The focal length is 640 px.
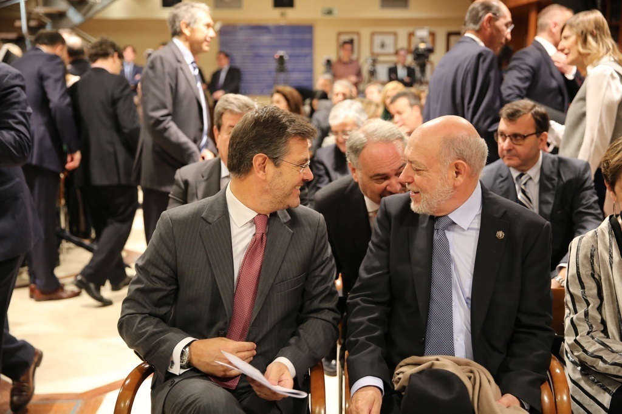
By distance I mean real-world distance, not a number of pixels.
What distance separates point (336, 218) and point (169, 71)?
1.66 m

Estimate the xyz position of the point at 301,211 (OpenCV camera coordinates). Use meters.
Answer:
(-0.03, 0.01, 2.08)

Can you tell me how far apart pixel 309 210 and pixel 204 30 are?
2.09m

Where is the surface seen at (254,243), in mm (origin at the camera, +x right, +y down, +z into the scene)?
(-173, 112, 1957)

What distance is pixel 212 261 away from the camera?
1.90 meters

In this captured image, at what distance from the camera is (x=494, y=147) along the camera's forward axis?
3.67 m

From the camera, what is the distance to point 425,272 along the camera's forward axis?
194 cm

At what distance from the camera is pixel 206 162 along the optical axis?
2.90m

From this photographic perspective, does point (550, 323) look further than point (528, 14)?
No

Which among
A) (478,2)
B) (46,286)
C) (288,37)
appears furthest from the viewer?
(288,37)

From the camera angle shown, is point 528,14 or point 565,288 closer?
point 565,288

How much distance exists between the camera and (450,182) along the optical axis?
1.95 m

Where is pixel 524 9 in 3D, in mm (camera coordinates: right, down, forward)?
(2913, -2698, 8766)

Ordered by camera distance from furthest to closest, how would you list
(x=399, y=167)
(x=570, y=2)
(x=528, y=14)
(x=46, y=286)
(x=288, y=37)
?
(x=288, y=37), (x=528, y=14), (x=570, y=2), (x=46, y=286), (x=399, y=167)

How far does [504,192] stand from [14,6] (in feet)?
33.3

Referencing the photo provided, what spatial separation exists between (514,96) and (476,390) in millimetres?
2506

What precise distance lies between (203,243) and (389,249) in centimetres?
58

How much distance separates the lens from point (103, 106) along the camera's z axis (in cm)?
472

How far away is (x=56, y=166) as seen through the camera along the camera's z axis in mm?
4543

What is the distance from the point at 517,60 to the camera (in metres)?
3.92

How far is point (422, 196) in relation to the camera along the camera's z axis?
1.97 m

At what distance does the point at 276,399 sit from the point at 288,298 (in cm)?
31

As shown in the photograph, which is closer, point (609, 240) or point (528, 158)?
point (609, 240)
